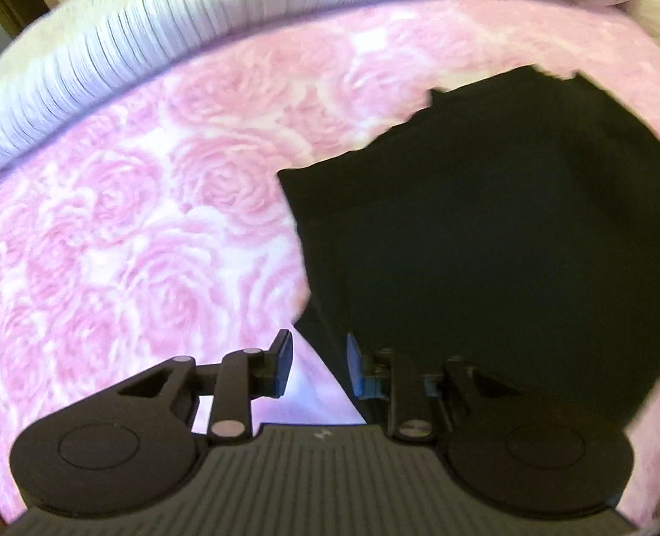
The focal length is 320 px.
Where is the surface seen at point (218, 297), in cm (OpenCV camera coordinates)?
(-8.0, 2.1, 22.0)

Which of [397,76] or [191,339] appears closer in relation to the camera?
[191,339]

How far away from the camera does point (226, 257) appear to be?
228mm

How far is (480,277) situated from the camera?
212 millimetres

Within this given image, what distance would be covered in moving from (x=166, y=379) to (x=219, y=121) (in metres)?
0.256

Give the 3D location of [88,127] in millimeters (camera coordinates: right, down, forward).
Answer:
(-277, -162, 262)

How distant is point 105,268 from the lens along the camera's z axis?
0.758ft

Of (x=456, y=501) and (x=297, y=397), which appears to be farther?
(x=297, y=397)

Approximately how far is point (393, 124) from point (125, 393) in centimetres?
27.7

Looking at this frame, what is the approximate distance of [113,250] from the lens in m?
0.235

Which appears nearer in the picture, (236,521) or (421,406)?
(236,521)

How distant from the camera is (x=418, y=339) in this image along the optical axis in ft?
0.623

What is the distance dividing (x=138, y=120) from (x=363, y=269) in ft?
0.920

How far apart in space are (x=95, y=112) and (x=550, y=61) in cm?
59.2

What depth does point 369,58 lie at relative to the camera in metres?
0.293

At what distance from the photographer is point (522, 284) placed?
20.8 centimetres

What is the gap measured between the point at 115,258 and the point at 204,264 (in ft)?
0.306

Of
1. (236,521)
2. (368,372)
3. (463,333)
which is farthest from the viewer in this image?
(463,333)

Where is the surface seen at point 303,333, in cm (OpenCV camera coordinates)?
(-1.8, 4.4, 21.2)

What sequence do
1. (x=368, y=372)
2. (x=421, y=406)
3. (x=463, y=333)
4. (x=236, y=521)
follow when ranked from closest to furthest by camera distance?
(x=236, y=521), (x=421, y=406), (x=368, y=372), (x=463, y=333)

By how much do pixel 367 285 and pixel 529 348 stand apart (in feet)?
0.413

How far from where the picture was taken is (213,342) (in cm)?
21.1

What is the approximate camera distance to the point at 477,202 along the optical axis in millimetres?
232
